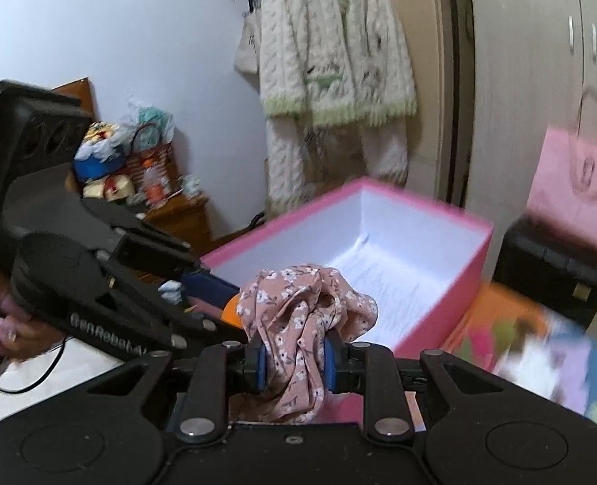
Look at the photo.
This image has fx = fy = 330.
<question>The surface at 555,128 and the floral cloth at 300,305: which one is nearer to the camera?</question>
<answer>floral cloth at 300,305</answer>
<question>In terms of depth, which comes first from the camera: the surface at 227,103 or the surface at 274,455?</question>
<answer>surface at 274,455</answer>
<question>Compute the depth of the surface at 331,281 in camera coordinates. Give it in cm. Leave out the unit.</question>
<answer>14.7</answer>
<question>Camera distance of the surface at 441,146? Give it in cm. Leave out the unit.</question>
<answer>116.1</answer>
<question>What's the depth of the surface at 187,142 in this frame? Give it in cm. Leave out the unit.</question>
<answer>141.1</answer>
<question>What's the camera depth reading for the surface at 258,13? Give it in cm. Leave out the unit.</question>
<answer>114.2</answer>
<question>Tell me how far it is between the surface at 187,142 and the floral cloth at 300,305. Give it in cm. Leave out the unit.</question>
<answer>146.1</answer>
